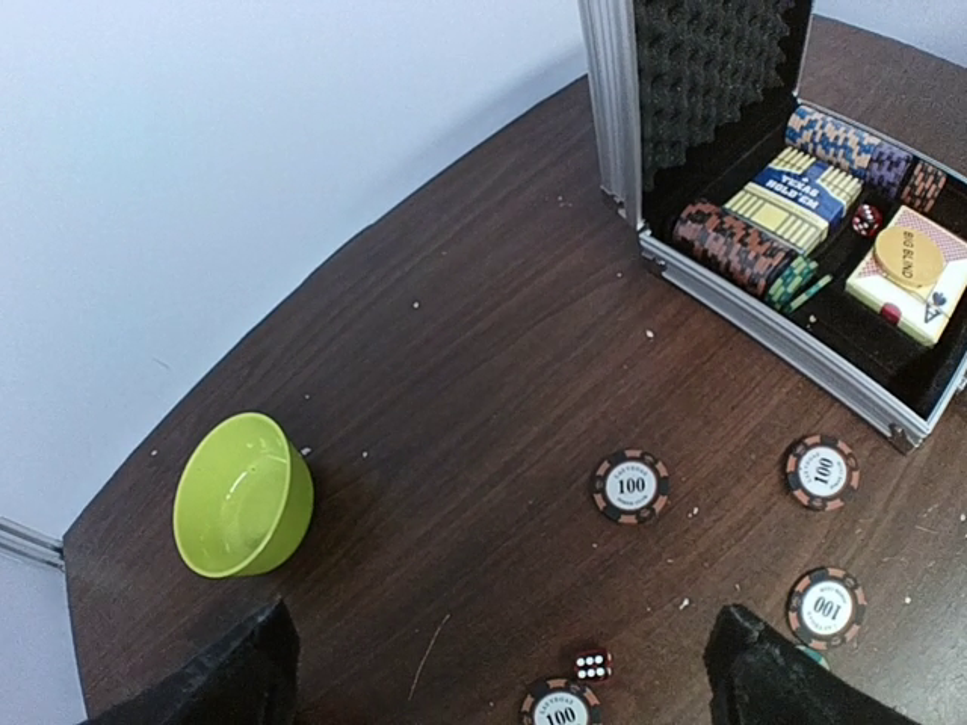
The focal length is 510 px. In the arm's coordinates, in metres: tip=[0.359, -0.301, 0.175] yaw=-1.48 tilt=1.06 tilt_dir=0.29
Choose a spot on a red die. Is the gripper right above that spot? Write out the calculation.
Red die: at (593, 665)
Spot straight below the gripper: (608, 661)
Gap right in the picture ≈ -0.008 m
Gap up in the picture ≈ -0.001 m
Picture right, in the arm's axes = (cos(yaw), sin(yaw)) = (cos(-1.48), sin(-1.48)) = (0.091, -0.996)
Picture up, in the arm's axes = (-sin(yaw), cos(yaw)) = (0.996, 0.091)
Move = gap right × picture right + gap up × picture up = -0.008 × (0.091, -0.996) + (-0.001) × (0.996, 0.091) = (-0.002, 0.008) m
New position = tip + move = (0.359, -0.301) + (-0.002, 0.008) = (0.357, -0.293) m
Length of the move = √((-0.002)² + 0.008²) = 0.008 m
Lined up (within 0.02 m)? 0.008 < 0.02, so yes
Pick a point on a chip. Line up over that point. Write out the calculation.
Chip: at (827, 600)
Spot straight below the gripper: (608, 661)
Gap right in the picture ≈ 0.109 m
Gap up in the picture ≈ 0.013 m
Picture right, in the arm's axes = (cos(yaw), sin(yaw)) = (cos(-1.48), sin(-1.48)) = (0.091, -0.996)
Picture up, in the arm's axes = (-sin(yaw), cos(yaw)) = (0.996, 0.091)
Move = gap right × picture right + gap up × picture up = 0.109 × (0.091, -0.996) + 0.013 × (0.996, 0.091) = (0.023, -0.107) m
New position = tip + move = (0.359, -0.301) + (0.023, -0.107) = (0.382, -0.408) m
Length of the move = √(0.023² + (-0.107)²) = 0.109 m
Lined up to begin with (within 0.02 m)? 0.109 ≥ 0.02, so no
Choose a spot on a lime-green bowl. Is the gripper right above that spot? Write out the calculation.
Lime-green bowl: at (244, 499)
Spot straight below the gripper: (608, 661)
Gap right in the picture ≈ -0.250 m
Gap up in the picture ≈ 0.105 m
Picture right, in the arm's axes = (cos(yaw), sin(yaw)) = (cos(-1.48), sin(-1.48)) = (0.091, -0.996)
Picture up, in the arm's axes = (-sin(yaw), cos(yaw)) = (0.996, 0.091)
Move = gap right × picture right + gap up × picture up = -0.250 × (0.091, -0.996) + 0.105 × (0.996, 0.091) = (0.082, 0.259) m
New position = tip + move = (0.359, -0.301) + (0.082, 0.259) = (0.441, -0.042) m
Length of the move = √(0.082² + 0.259²) = 0.272 m
Lined up (within 0.02 m)? 0.272 ≥ 0.02, so no
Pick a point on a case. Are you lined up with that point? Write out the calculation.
Case: at (692, 76)
Spot straight below the gripper: (608, 661)
Gap right in the picture ≈ 0.106 m
Gap up in the picture ≈ 0.282 m
Picture right, in the arm's axes = (cos(yaw), sin(yaw)) = (cos(-1.48), sin(-1.48)) = (0.091, -0.996)
Picture up, in the arm's axes = (-sin(yaw), cos(yaw)) = (0.996, 0.091)
Move = gap right × picture right + gap up × picture up = 0.106 × (0.091, -0.996) + 0.282 × (0.996, 0.091) = (0.291, -0.080) m
New position = tip + move = (0.359, -0.301) + (0.291, -0.080) = (0.650, -0.381) m
Length of the move = √(0.291² + (-0.080)²) = 0.302 m
Lined up (within 0.02 m)? 0.302 ≥ 0.02, so no
